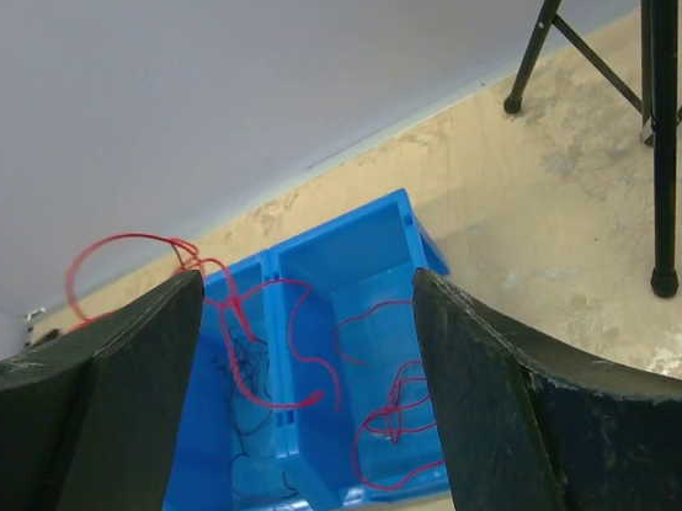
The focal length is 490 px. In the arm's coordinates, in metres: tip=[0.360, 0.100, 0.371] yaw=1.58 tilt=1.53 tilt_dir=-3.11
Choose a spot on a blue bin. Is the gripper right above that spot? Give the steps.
Blue bin: pixel (357, 259)
Where the gripper would land: (539, 465)
Error right in the image ≈ -0.118 m
Error up in the image ≈ 0.204 m
Image right, in the arm's axes = (cos(yaw), sin(yaw)) = (cos(1.58), sin(1.58)) = (-0.009, 1.000)
Image up, in the arm's axes = (-sin(yaw), cos(yaw)) = (-1.000, -0.009)
Move = error right × image right + error up × image up = -0.118 × (-0.009, 1.000) + 0.204 × (-1.000, -0.009) = (-0.203, -0.120) m
Target = tip + move = (0.360, 0.100) + (-0.203, -0.120) = (0.157, -0.020) m
Length of the move = √((-0.203)² + (-0.120)²) = 0.236 m
Lined up (within 0.02 m)? 0.236 ≥ 0.02, so no
